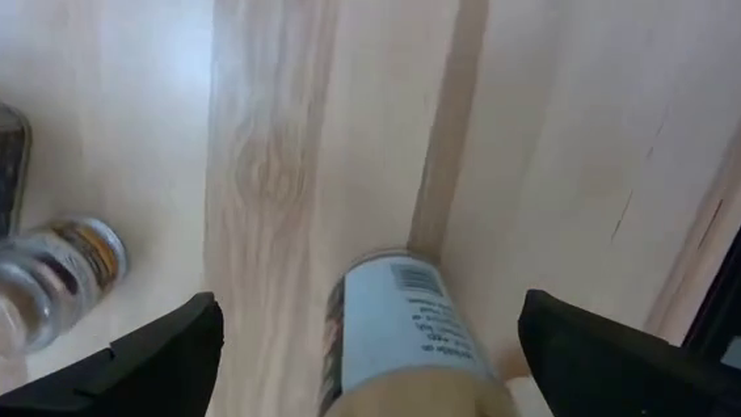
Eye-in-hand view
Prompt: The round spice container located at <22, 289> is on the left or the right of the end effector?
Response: Left, no doubt.

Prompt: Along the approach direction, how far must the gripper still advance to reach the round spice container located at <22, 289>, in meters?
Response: 0.040 meters.

